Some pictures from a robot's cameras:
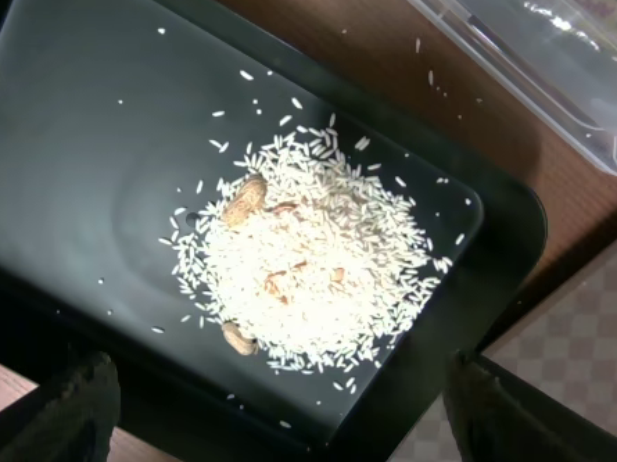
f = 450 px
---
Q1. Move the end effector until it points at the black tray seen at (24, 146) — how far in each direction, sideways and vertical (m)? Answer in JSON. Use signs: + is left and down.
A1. {"left_m": 0.126, "down_m": -0.005}

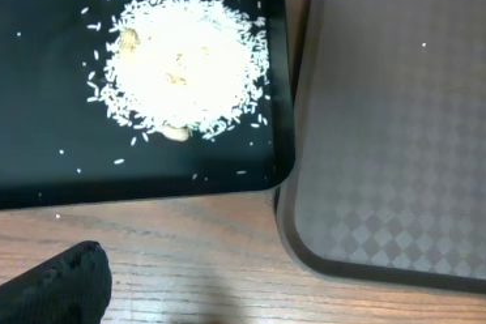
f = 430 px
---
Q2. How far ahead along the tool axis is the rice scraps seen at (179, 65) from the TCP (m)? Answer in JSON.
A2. {"estimate_m": 0.230}

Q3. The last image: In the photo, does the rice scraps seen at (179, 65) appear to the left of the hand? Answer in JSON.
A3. {"estimate": true}

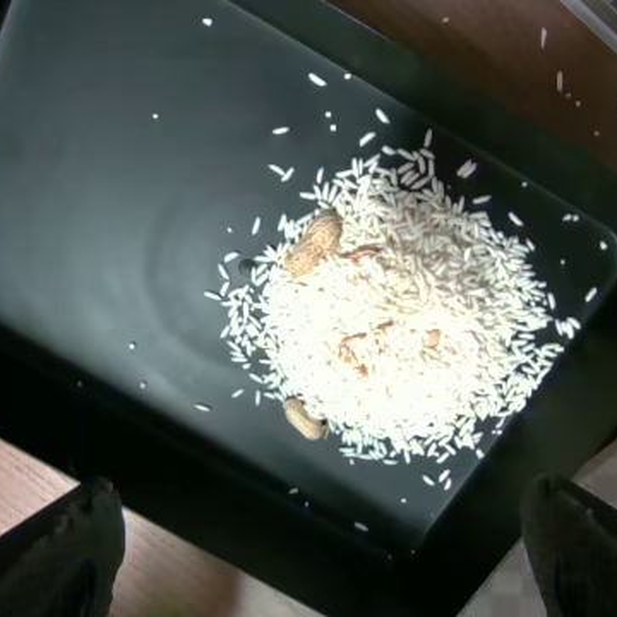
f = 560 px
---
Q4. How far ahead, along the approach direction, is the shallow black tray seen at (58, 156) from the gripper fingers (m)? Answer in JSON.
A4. {"estimate_m": 0.151}

